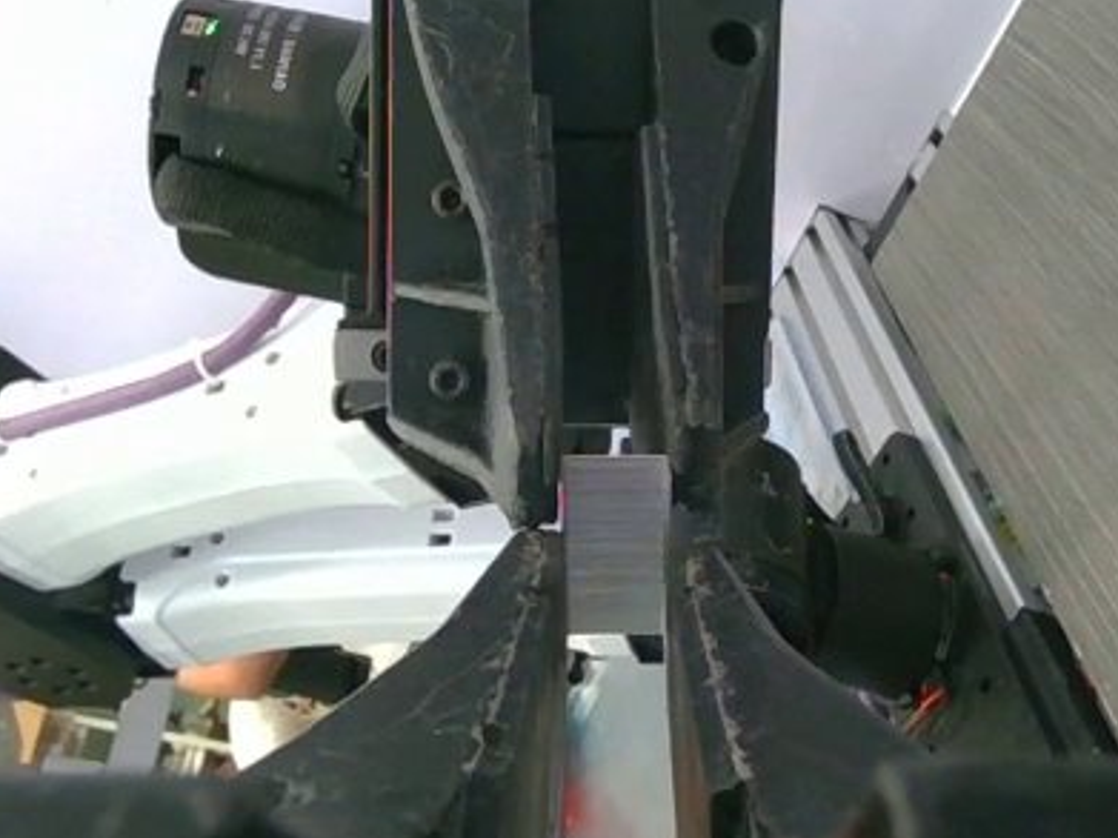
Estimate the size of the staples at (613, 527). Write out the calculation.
True size ≈ 2.0 cm
Edge pixels: (609, 632), (617, 452)
Apparent size = √((617 - 609)² + (632 - 452)²) = 180 px
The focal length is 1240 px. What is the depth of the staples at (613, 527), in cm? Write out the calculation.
Distance from the camera = focal length × true size / apparent size = 1240 × 2.0 / 180 = 13.8 cm
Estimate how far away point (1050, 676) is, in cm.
44.0
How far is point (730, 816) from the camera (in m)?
0.069
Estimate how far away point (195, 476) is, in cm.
39.6
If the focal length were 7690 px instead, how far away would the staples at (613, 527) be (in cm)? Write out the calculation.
Distance from the camera = focal length × true size / apparent size = 7690 × 2.0 / 180 = 85.4 cm
